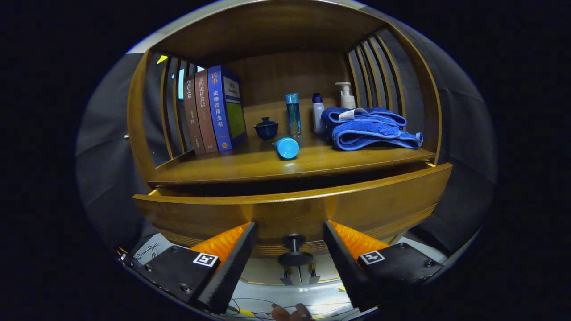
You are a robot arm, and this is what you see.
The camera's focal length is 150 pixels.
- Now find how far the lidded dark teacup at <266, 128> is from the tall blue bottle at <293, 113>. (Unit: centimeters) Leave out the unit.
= 9.2
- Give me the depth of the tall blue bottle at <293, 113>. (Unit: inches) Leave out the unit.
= 15.1
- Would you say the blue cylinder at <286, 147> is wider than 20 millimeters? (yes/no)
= yes
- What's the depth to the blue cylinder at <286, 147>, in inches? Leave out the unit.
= 8.1
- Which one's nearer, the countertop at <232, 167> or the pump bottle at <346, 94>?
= countertop
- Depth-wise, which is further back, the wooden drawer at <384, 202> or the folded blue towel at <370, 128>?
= folded blue towel
